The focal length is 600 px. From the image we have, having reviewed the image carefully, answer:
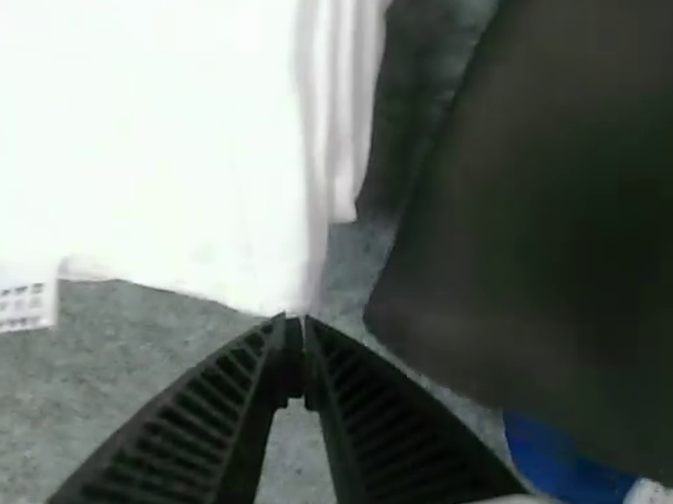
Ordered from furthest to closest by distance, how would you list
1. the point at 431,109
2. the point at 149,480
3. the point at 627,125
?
the point at 431,109, the point at 627,125, the point at 149,480

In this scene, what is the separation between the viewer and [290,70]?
0.12 metres

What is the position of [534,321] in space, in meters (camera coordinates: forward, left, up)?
(0.127, -0.042, -0.015)

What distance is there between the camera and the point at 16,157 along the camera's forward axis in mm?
149

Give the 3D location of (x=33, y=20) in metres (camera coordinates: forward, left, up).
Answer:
(0.130, 0.066, 0.050)

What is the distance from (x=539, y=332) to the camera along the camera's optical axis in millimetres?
127

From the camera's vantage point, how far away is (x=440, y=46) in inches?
4.93

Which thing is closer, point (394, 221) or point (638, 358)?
point (638, 358)

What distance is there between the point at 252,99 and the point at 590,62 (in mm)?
67

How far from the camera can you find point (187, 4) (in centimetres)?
12.5

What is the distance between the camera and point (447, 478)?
0.287 ft

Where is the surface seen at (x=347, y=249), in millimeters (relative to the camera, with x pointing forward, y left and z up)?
(153, -3, 1)

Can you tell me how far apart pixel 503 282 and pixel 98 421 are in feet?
0.48

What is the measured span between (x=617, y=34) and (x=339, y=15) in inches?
1.98

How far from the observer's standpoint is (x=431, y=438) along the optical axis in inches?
3.74

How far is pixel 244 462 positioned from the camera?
0.10 m

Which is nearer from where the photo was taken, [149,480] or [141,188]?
[149,480]

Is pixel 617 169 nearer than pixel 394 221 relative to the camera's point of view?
Yes

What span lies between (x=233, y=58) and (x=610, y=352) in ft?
0.33

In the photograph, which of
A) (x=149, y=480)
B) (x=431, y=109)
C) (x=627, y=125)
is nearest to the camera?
(x=149, y=480)

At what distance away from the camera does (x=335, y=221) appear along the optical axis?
14.2 cm

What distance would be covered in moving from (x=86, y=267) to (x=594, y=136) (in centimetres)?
13.1
